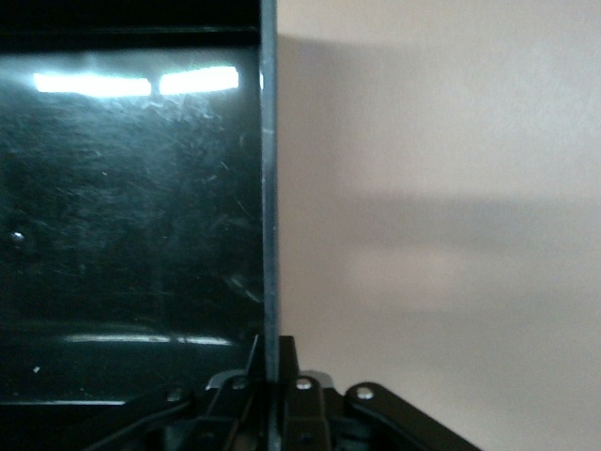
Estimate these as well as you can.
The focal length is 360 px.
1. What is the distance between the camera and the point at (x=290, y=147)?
Approximately 19.6 cm.
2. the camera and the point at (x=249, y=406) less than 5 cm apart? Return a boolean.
false
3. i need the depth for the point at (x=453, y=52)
Its depth is about 18.5 cm.
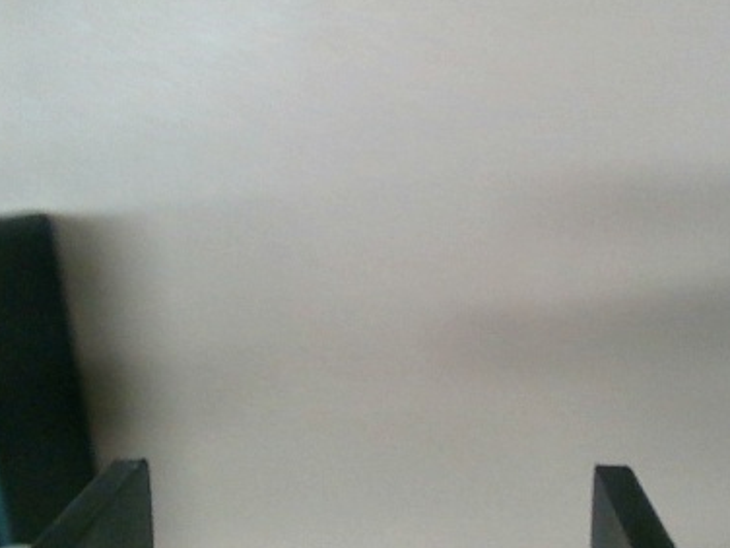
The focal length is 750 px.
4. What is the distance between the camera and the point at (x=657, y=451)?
Approximately 44.9 cm.
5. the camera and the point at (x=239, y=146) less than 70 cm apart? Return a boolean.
true
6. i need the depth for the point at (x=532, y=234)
Its depth is about 43.2 cm.
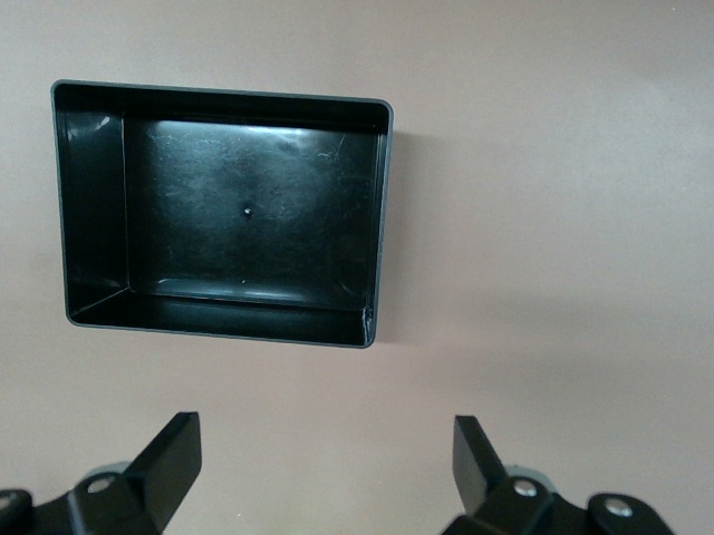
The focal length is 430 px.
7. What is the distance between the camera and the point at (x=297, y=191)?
Approximately 51.0 cm.
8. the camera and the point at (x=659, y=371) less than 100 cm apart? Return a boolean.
true
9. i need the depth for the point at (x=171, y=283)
Its depth is about 53.8 cm.
